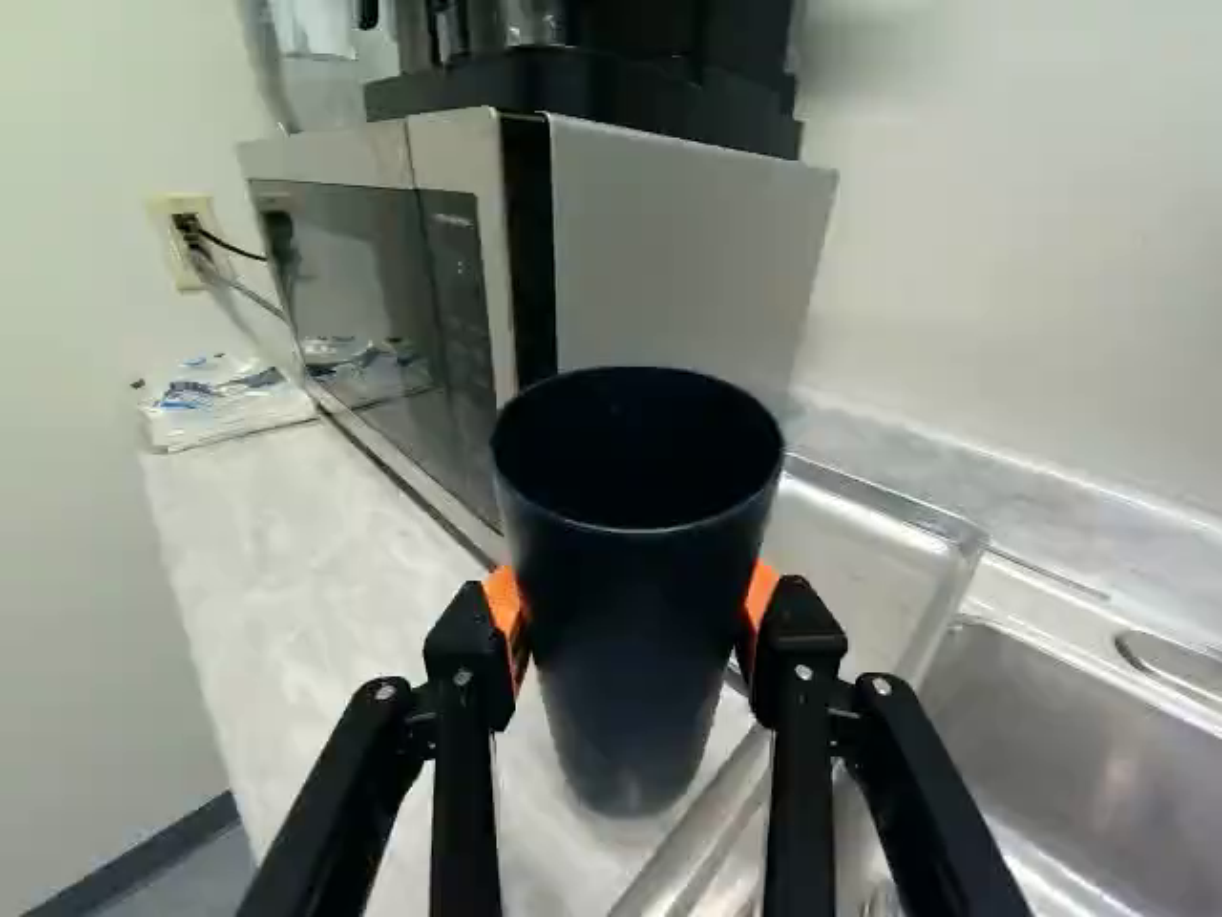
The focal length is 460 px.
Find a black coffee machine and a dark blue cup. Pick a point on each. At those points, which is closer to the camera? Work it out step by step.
Black coffee machine: pixel (594, 81), depth ≈ 25.4 cm
Dark blue cup: pixel (629, 690), depth ≈ 13.1 cm
Compare the depths: 13.1 < 25.4
Closer: dark blue cup
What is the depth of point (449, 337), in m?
0.292
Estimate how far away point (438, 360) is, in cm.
31.6
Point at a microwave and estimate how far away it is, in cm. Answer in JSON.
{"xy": [659, 258], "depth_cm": 29.8}
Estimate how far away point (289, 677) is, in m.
0.310
